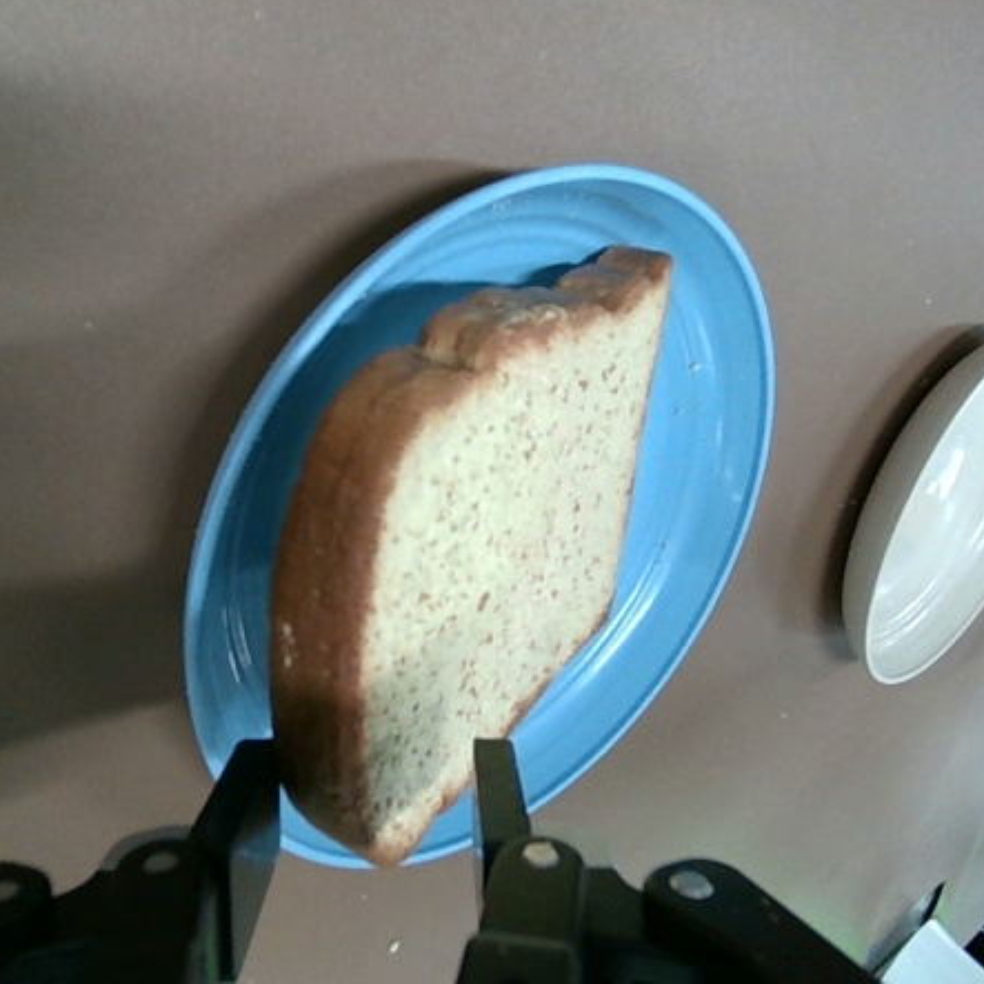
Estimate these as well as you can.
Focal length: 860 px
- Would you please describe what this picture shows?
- A black gripper reaches toward a thick slice of bread on a blue plate, with a white dish partly in view to the right on a brownish-grey surface.
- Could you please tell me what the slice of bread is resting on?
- A blue plate
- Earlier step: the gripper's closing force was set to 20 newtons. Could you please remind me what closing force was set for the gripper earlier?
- 20 newtons
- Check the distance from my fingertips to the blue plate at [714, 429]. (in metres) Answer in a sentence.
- Measured from the fingertips, the blue plate at [714, 429] is 0.171 m away.
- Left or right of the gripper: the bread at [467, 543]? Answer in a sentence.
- In this image, the bread at [467, 543] sits on the gripper's right.
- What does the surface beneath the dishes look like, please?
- A plain brownish-grey surface
